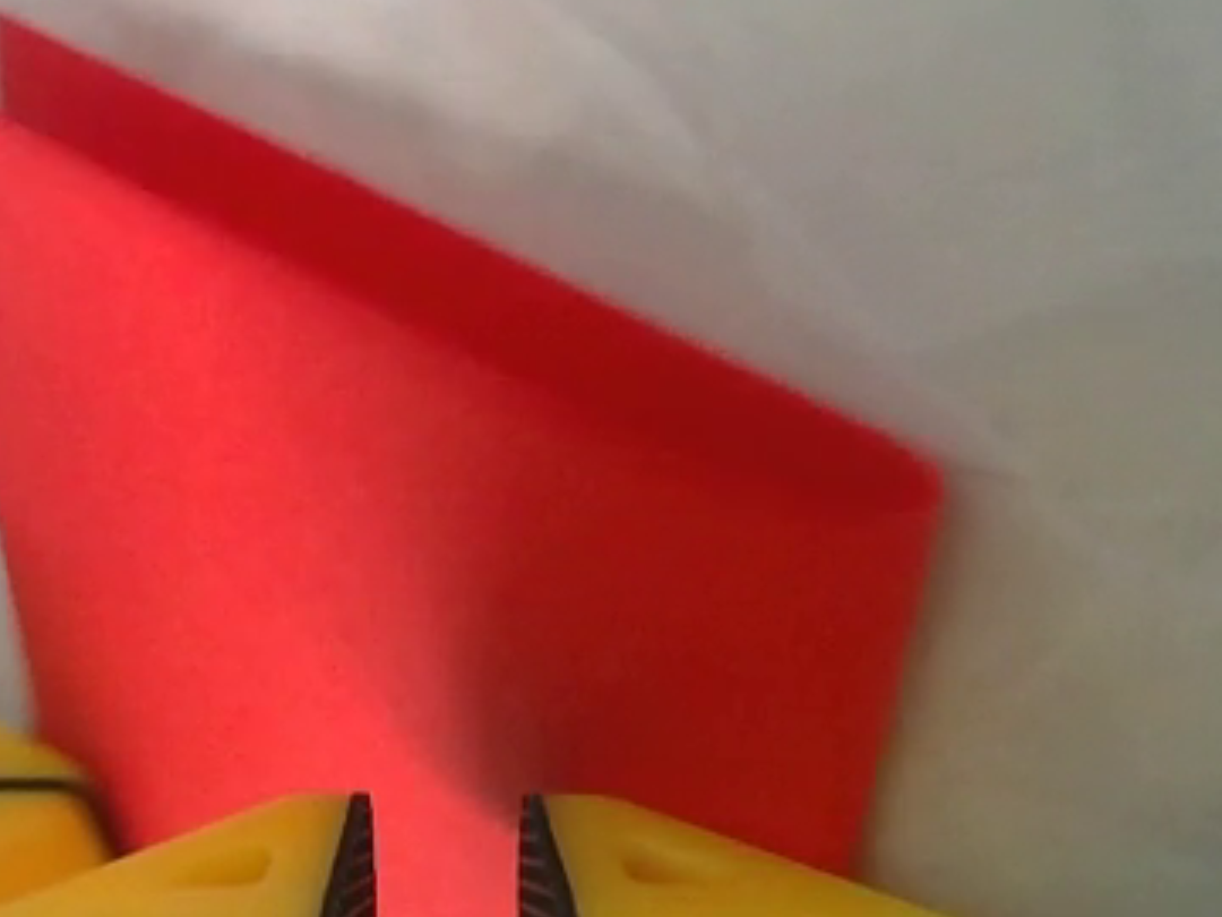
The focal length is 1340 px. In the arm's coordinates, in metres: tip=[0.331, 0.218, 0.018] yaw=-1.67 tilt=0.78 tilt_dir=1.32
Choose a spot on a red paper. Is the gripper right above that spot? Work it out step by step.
Red paper: pixel (368, 507)
Where the gripper would land: (504, 819)
Gap right in the image ≈ -0.012 m
Gap up in the image ≈ 0.022 m
Image right, in the arm's axes = (cos(yaw), sin(yaw)) = (cos(-1.67), sin(-1.67)) = (-0.099, -0.995)
Image up, in the arm's axes = (-sin(yaw), cos(yaw)) = (0.995, -0.099)
Move = gap right × image right + gap up × image up = -0.012 × (-0.099, -0.995) + 0.022 × (0.995, -0.099) = (0.023, 0.010) m
Target = tip + move = (0.331, 0.218) + (0.023, 0.010) = (0.354, 0.228) m
Length of the move = √(0.023² + 0.010²) = 0.025 m
Lined up (within 0.02 m)? 0.025 ≥ 0.02, so no
